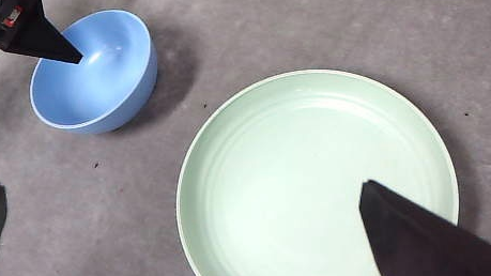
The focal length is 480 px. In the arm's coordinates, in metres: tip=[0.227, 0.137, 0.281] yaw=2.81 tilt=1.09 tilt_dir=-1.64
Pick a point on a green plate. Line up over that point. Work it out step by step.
Green plate: pixel (277, 165)
Where the gripper would land: below the picture
Offset right in the picture ≈ -0.032 m
Offset up in the picture ≈ 0.135 m
Picture right, in the arm's axes = (cos(yaw), sin(yaw)) = (cos(2.81), sin(2.81)) = (-0.946, 0.326)
Picture up, in the arm's axes = (-sin(yaw), cos(yaw)) = (-0.326, -0.946)
Move = offset right · picture right + offset up · picture up = -0.032 · (-0.946, 0.326) + 0.135 · (-0.326, -0.946) = (-0.014, -0.138) m
Target = tip + move = (0.227, 0.137) + (-0.014, -0.138) = (0.213, -0.001) m
Length of the move = √((-0.014)² + (-0.138)²) = 0.139 m
Lined up to begin with (within 0.02 m)? 0.139 ≥ 0.02, so no
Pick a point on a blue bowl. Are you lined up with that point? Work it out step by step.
Blue bowl: pixel (94, 95)
Where the gripper would land: below the picture
Offset right in the picture ≈ -0.212 m
Offset up in the picture ≈ 0.246 m
Picture right, in the arm's axes = (cos(yaw), sin(yaw)) = (cos(2.81), sin(2.81)) = (-0.946, 0.326)
Picture up, in the arm's axes = (-sin(yaw), cos(yaw)) = (-0.326, -0.946)
Move = offset right · picture right + offset up · picture up = -0.212 · (-0.946, 0.326) + 0.246 · (-0.326, -0.946) = (0.120, -0.302) m
Target = tip + move = (0.227, 0.137) + (0.120, -0.302) = (0.347, -0.165) m
Length of the move = √(0.120² + (-0.302)²) = 0.325 m
Lined up (within 0.02 m)? 0.325 ≥ 0.02, so no
